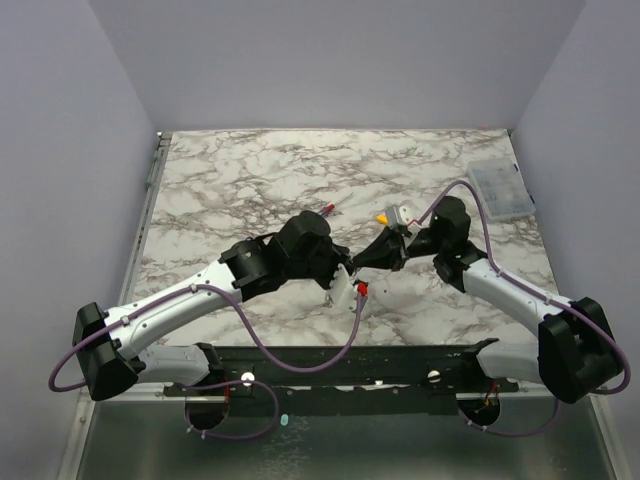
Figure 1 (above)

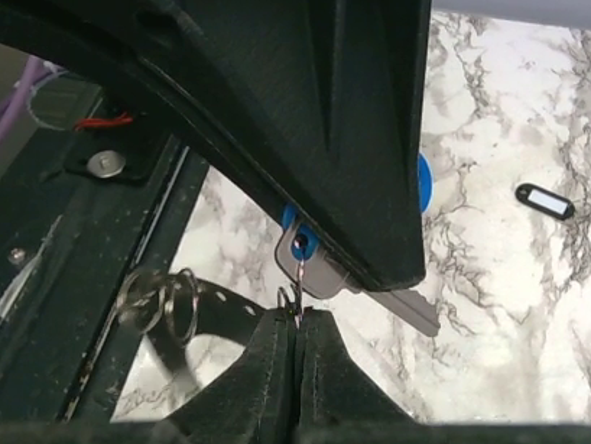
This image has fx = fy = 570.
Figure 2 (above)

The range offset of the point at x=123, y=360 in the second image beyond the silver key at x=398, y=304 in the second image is 22.4 cm.
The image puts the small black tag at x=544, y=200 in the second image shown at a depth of 45.1 cm.
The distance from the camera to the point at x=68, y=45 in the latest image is 11.9 cm.
